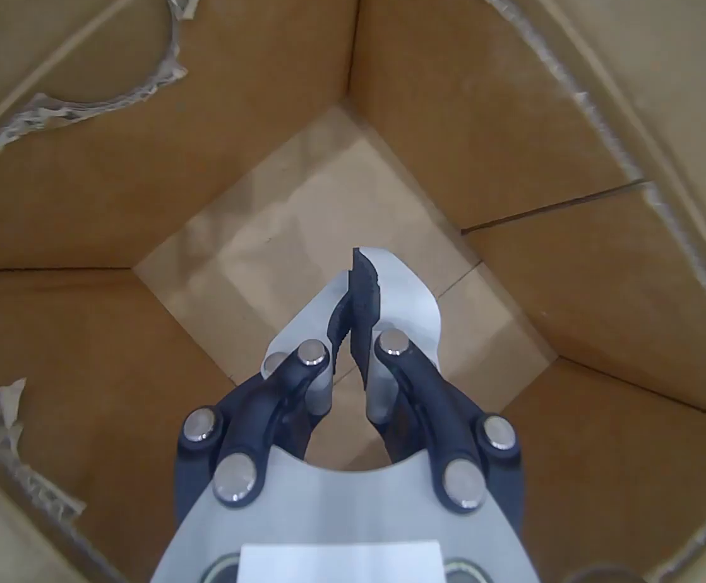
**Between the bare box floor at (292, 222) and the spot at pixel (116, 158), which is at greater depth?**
bare box floor at (292, 222)

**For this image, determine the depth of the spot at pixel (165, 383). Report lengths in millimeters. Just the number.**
181

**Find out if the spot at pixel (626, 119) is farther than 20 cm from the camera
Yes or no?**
no

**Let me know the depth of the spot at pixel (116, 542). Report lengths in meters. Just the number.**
0.106

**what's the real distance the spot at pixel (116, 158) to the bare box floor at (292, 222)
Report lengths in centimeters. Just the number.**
12.3

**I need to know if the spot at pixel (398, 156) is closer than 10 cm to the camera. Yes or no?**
no

